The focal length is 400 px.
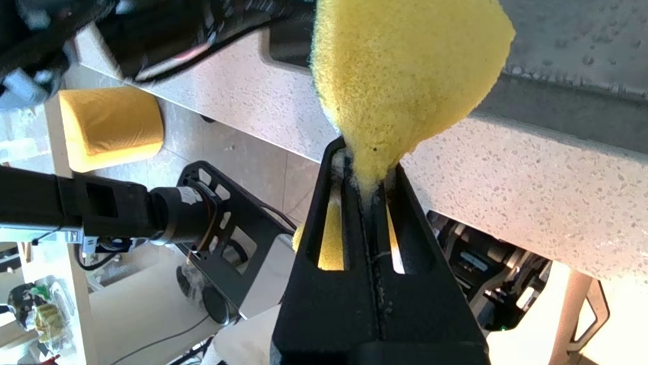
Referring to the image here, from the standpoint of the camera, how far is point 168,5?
0.21 metres

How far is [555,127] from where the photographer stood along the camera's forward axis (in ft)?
1.06

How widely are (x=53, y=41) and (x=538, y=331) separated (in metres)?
1.12

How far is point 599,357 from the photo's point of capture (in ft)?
3.74

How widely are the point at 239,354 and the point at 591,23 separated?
0.50m

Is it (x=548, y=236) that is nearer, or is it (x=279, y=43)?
(x=548, y=236)

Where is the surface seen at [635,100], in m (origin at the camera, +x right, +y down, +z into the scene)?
(0.340, -0.089, 0.431)

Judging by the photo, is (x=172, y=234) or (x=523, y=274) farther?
(x=523, y=274)

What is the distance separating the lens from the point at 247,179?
195.6cm

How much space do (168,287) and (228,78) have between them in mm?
1838

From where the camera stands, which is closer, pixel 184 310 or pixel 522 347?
pixel 522 347

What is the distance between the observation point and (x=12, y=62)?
0.20 metres

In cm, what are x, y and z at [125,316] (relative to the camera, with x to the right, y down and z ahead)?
(-89.3, 60.3, 179.8)

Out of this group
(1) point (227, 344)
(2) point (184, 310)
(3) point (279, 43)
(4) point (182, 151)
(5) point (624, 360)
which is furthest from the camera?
(4) point (182, 151)

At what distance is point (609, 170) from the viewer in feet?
0.96

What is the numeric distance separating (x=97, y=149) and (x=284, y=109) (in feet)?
6.36

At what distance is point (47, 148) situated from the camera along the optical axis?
1.09 meters

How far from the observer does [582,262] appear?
1.055ft

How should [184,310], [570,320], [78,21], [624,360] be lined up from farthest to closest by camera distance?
[184,310], [624,360], [570,320], [78,21]

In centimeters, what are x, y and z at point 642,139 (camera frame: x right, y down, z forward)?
(25.3, -3.4, 31.5)

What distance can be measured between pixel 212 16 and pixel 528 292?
1083 millimetres

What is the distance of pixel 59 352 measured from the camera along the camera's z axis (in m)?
1.53

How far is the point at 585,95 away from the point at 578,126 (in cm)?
13.4
